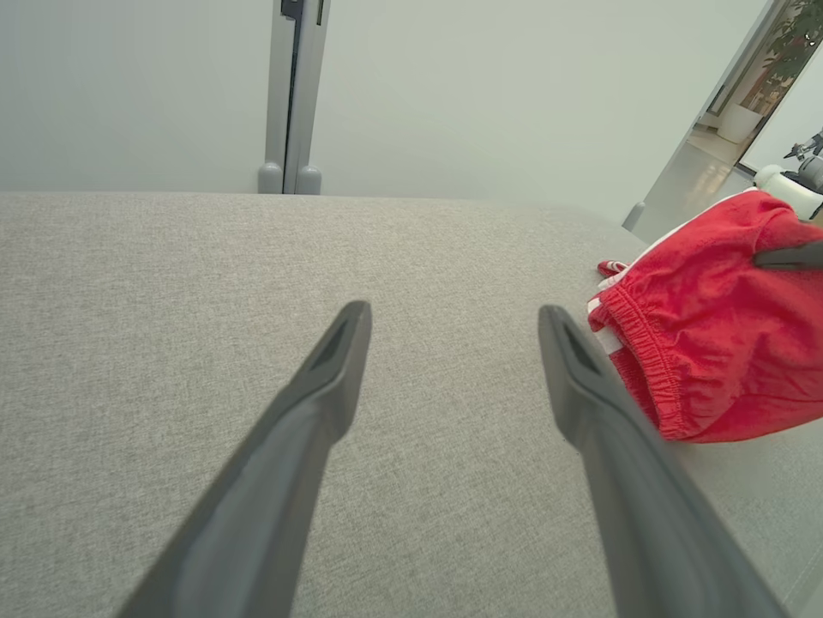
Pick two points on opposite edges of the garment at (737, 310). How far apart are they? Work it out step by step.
Physical span ≈ 14.7 cm
Edge pixels: (685, 224), (804, 422)
Span in the image = √((804 − 685)² + (422 − 224)²) = 231 px
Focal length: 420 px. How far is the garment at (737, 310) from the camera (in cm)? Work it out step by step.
Distance = focal length × physical span / span in the image = 420 × 14.7 / 231 = 26.7 cm
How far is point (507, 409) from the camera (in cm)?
27.7
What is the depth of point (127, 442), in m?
0.19
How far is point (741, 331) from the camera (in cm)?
26.9
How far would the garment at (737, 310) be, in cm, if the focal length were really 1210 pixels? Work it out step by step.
Distance = focal length × physical span / span in the image = 1210 × 14.7 / 231 = 77.0 cm
